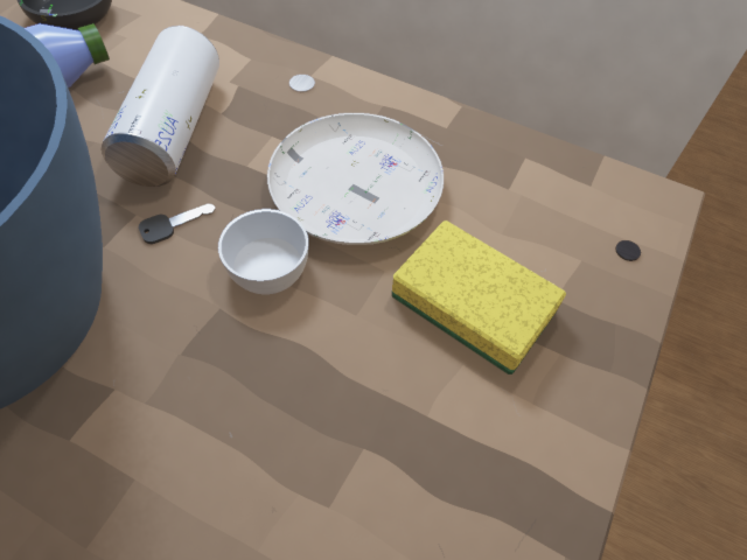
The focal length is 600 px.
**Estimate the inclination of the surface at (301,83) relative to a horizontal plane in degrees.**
0 degrees

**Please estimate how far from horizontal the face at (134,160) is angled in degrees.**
90 degrees

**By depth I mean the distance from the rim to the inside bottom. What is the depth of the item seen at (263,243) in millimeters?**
24 millimeters

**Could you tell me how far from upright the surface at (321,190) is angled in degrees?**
90 degrees

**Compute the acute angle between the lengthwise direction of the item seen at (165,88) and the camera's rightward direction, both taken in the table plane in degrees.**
83 degrees

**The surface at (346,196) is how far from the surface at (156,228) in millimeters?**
140 millimeters

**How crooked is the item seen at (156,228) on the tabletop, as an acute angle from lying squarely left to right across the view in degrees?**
29 degrees

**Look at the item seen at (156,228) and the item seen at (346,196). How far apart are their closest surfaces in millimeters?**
44 millimeters

